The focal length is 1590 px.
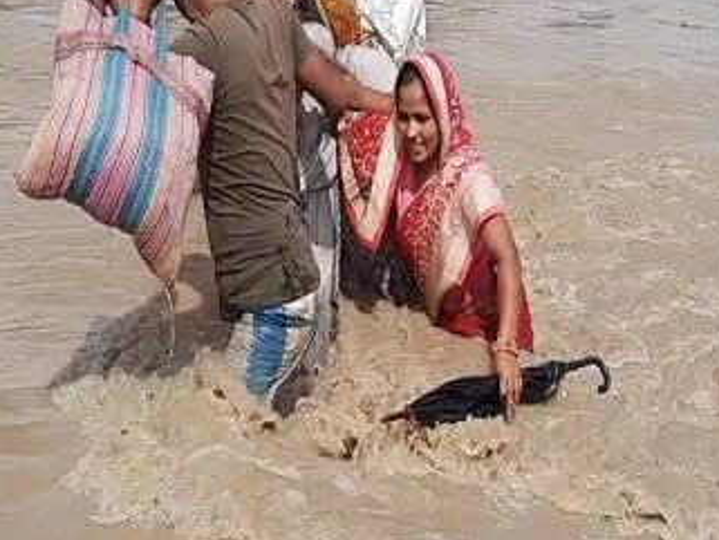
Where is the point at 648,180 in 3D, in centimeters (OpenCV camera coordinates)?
(138, -43, 761)

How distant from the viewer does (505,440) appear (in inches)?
176

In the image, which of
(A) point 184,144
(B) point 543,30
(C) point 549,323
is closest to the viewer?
(A) point 184,144

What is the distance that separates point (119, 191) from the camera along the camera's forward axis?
3863 millimetres

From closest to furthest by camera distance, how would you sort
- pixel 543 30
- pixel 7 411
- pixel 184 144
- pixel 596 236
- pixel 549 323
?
pixel 184 144 < pixel 7 411 < pixel 549 323 < pixel 596 236 < pixel 543 30

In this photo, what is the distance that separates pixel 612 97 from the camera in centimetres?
998

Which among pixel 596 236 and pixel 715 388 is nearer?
pixel 715 388

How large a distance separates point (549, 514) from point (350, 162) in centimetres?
136

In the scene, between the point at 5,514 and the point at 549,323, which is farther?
the point at 549,323

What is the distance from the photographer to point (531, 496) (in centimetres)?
433

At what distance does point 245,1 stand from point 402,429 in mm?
1281

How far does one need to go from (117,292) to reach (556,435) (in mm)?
2018

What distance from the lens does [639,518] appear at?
4.25m

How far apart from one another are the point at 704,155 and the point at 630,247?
1.69 meters

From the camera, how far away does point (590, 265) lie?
21.1 ft

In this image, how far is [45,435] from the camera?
4645mm

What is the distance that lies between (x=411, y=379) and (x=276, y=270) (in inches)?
35.0

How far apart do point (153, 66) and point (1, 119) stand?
5.06 m

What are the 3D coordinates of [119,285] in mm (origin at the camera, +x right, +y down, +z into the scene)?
(-906, 59, 6000)

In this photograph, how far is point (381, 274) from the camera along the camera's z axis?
17.4 ft

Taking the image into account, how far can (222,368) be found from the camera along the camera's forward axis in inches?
172

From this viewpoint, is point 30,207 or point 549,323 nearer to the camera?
point 549,323

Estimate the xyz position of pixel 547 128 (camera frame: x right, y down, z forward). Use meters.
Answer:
(1.07, -0.80, 9.04)
